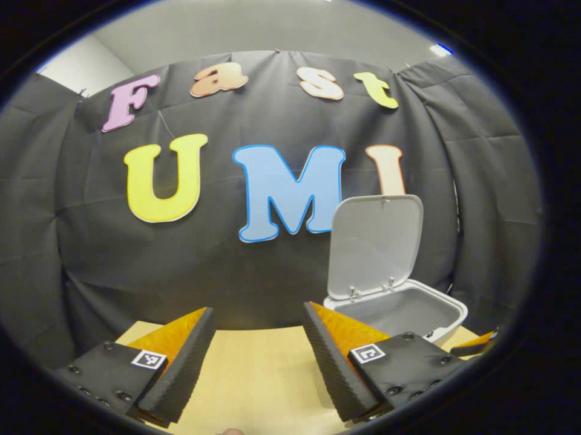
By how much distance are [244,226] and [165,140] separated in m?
0.482

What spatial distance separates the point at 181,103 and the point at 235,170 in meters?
0.441

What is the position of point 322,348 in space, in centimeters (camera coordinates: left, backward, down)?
(-2.3, -8.8, 8.6)

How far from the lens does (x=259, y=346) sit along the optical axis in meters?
0.501

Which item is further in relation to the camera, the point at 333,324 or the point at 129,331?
the point at 129,331

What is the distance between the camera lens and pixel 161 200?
1.821ft

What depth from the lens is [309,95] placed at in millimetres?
687

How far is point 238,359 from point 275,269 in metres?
0.368

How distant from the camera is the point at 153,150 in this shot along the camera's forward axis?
54.6 cm

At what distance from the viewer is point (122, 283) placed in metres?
0.506

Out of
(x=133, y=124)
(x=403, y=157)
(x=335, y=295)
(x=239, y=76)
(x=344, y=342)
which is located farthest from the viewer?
(x=403, y=157)

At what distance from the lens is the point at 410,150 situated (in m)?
0.779

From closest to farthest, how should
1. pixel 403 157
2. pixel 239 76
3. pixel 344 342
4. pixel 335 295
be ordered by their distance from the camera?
pixel 344 342 → pixel 335 295 → pixel 239 76 → pixel 403 157

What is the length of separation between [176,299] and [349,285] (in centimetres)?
59.5

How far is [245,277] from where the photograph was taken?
61.3 centimetres

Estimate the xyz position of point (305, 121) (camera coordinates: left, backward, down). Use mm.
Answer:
(-77, -675, -423)

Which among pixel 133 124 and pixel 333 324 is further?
pixel 133 124

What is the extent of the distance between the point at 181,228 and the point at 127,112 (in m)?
0.693

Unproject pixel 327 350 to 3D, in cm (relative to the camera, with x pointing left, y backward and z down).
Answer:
(-2.4, -8.0, 8.0)

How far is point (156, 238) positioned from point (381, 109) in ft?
3.915

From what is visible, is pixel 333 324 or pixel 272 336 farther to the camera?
pixel 272 336

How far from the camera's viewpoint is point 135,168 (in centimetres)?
52.8

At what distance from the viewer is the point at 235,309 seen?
23.81 inches
